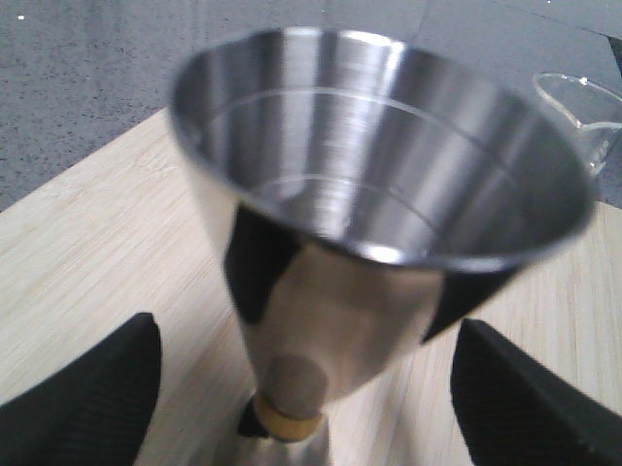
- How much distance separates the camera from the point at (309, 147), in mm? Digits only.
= 73
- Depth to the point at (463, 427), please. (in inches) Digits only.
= 4.3
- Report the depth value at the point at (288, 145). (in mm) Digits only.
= 71
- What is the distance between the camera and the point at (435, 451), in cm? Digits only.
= 14.6
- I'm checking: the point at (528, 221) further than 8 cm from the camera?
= nope
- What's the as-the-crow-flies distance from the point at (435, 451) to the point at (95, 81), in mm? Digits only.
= 279
